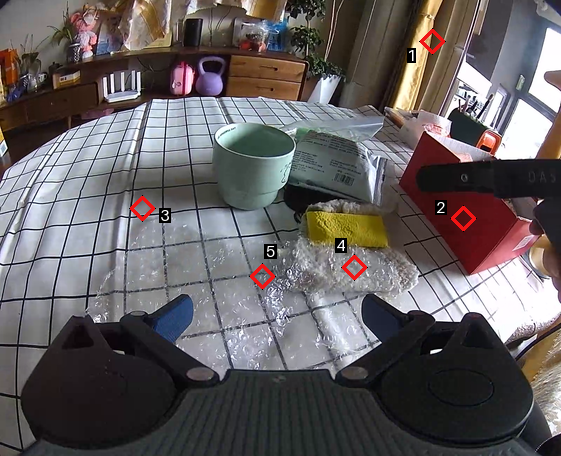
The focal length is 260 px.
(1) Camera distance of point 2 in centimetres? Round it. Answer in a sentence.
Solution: From where the picture was taken, point 2 is about 30 cm away.
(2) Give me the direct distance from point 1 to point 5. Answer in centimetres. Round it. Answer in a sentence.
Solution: A string stretched from point 1 to point 5 would measure 204 cm.
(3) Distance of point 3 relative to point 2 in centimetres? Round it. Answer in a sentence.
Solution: In the real scene, point 2 and point 3 are separated by 41 cm, point to point.
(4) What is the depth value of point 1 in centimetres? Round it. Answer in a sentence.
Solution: In camera coordinates, point 1 has a depth of 124 cm.
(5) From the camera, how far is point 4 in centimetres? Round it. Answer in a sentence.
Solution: Looking through the camera, point 4 is about 25 cm away.
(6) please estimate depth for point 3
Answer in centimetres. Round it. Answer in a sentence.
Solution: Point 3 sits 27 cm from the camera.
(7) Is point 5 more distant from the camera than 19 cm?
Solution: Yep
